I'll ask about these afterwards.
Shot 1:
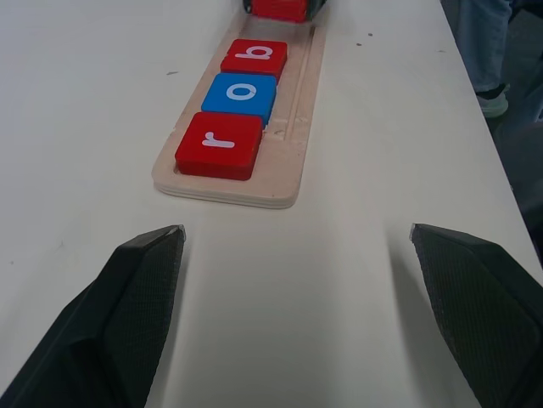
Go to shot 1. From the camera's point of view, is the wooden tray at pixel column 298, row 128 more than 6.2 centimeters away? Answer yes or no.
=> Yes
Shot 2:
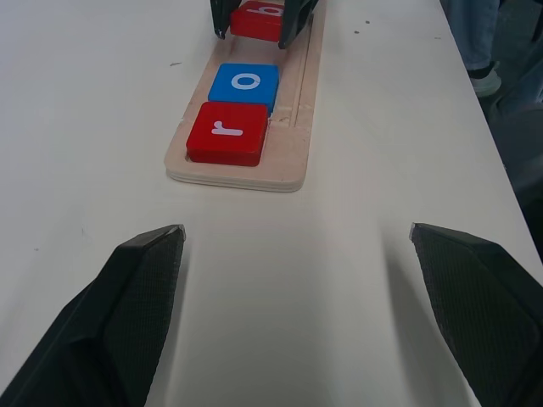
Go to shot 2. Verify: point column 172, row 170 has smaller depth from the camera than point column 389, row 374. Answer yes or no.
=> No
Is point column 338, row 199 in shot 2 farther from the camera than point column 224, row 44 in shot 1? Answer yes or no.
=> No
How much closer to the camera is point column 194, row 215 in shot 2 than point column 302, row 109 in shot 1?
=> 2.6 centimeters
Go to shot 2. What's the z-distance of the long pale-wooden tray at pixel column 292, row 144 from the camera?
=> 14.6 centimeters
